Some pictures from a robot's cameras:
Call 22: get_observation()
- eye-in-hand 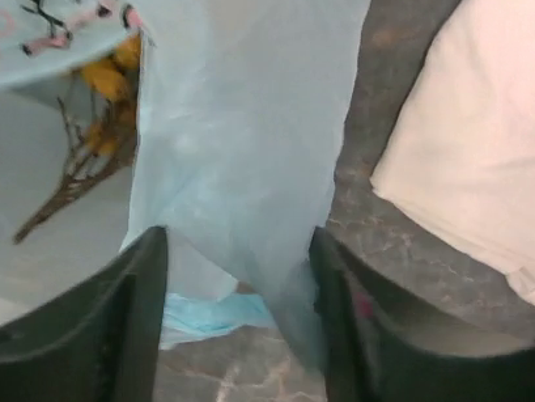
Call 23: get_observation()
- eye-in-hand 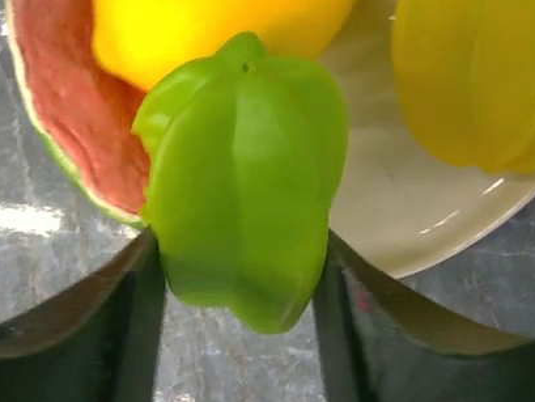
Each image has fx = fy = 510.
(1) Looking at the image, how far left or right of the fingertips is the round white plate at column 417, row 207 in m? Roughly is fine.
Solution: right: 0.06 meters
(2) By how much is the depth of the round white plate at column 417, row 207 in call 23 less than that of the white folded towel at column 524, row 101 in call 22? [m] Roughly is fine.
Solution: 0.17 meters
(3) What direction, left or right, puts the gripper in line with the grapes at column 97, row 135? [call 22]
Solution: left
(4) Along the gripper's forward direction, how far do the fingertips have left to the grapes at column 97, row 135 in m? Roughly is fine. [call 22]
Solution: 0.18 meters
